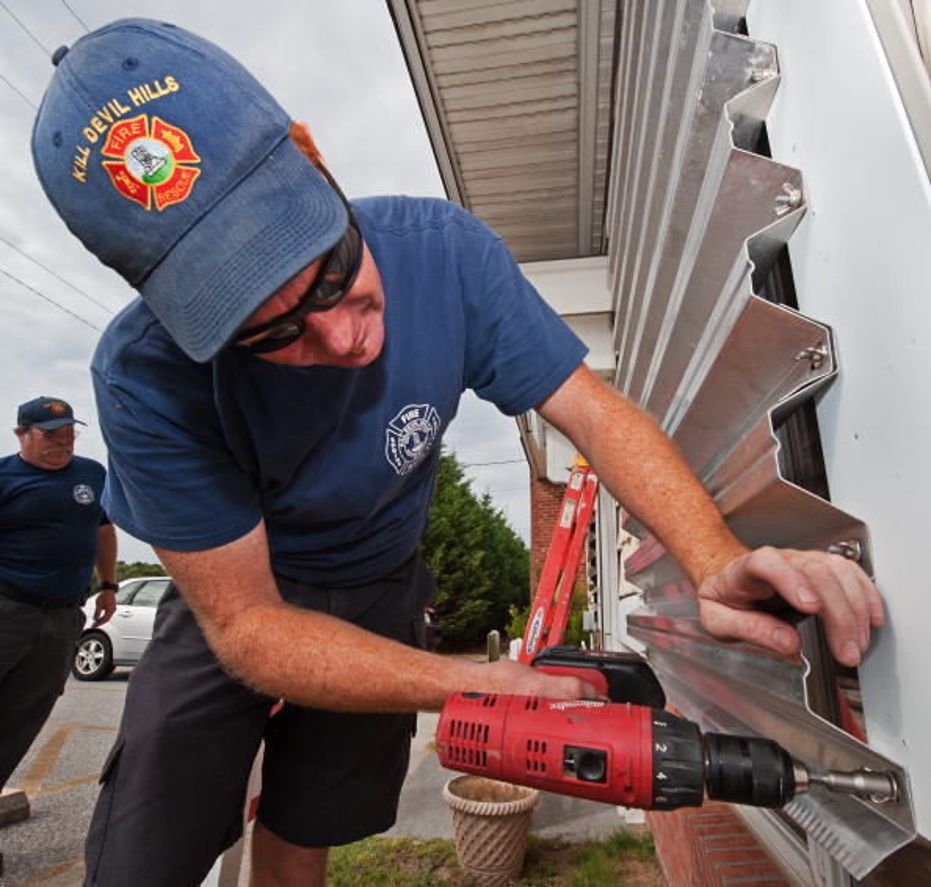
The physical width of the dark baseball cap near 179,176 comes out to 0.170 metres.
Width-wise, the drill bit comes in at 0.013 metres.
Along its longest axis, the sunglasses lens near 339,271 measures 0.069 metres.
